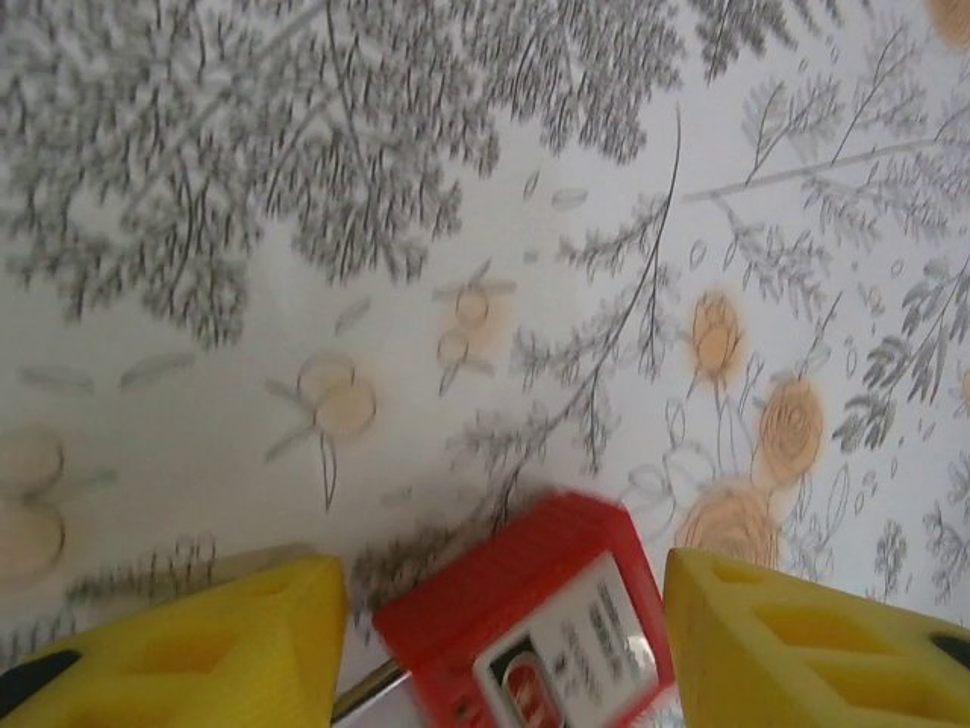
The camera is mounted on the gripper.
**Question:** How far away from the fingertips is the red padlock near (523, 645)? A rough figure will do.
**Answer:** ~1 cm

